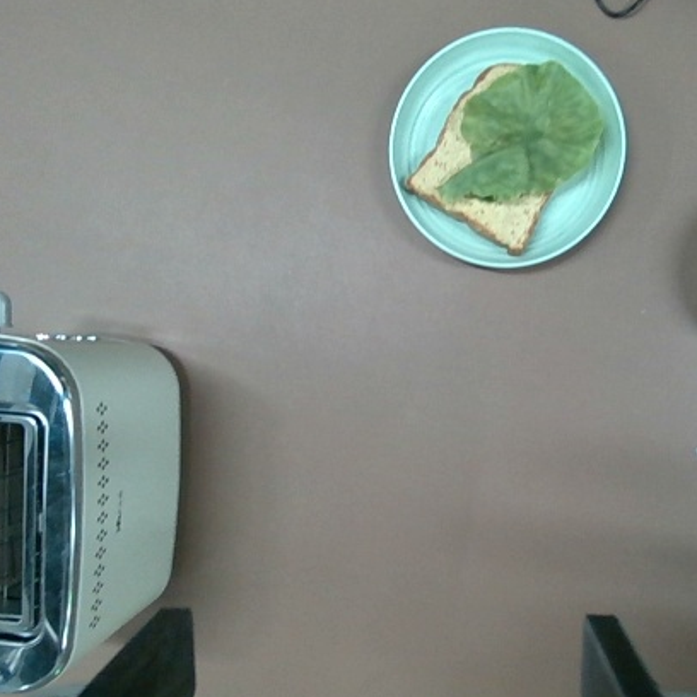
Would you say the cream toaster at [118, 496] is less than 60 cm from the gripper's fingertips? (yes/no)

yes

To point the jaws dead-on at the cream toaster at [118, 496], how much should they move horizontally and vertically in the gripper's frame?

23.0 cm to the left, 4.2 cm down

